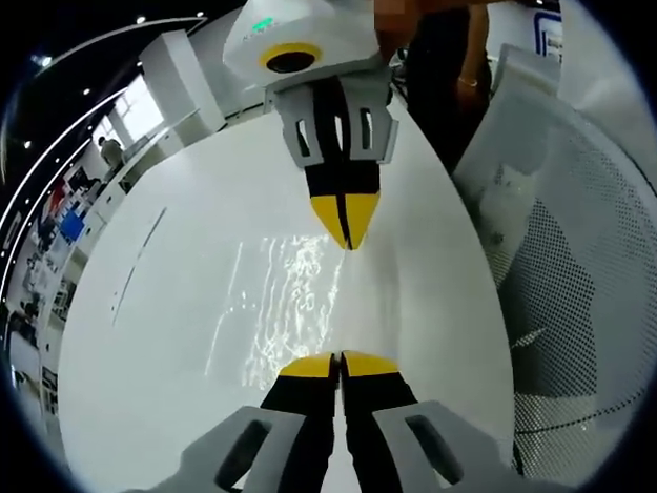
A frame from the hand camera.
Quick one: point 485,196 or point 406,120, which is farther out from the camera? Point 406,120
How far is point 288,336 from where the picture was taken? 188 mm
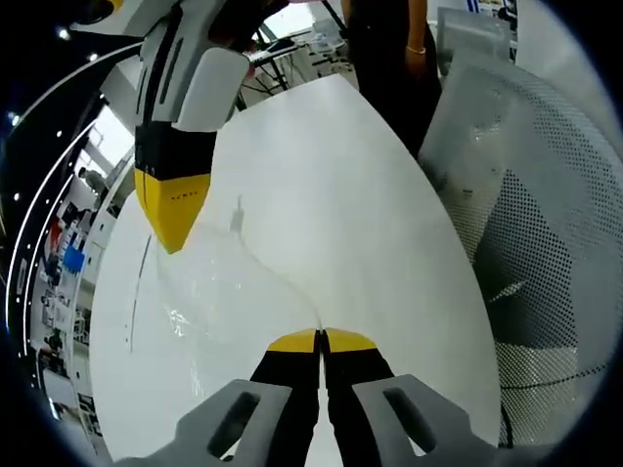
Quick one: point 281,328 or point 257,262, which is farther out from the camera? Point 257,262
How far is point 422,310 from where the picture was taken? 155 mm
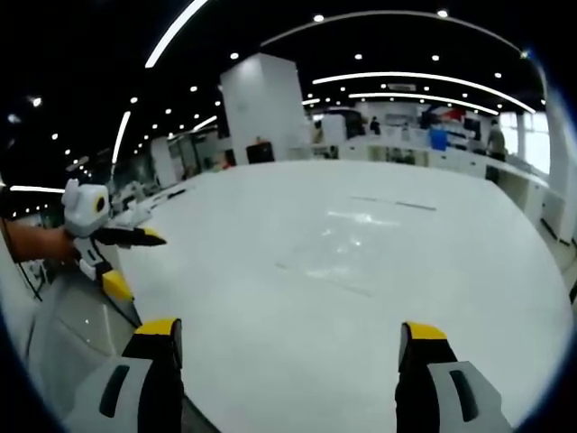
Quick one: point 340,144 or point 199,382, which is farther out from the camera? Point 340,144
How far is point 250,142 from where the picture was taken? 2778 mm
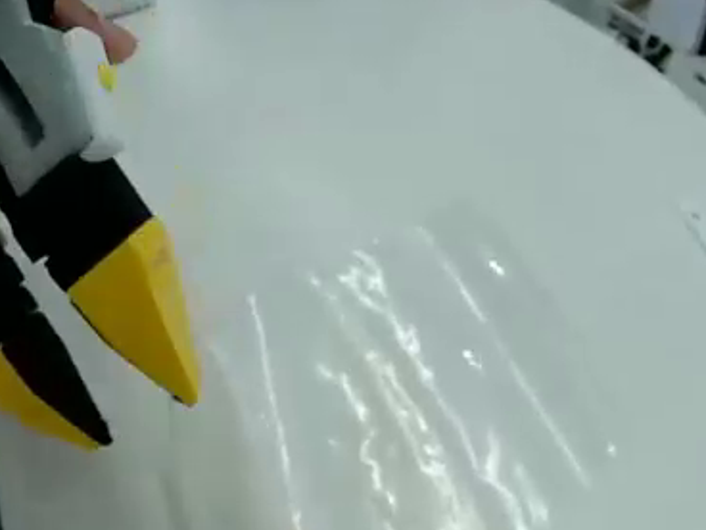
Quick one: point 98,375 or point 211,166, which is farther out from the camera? Point 211,166
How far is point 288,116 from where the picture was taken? 312 mm
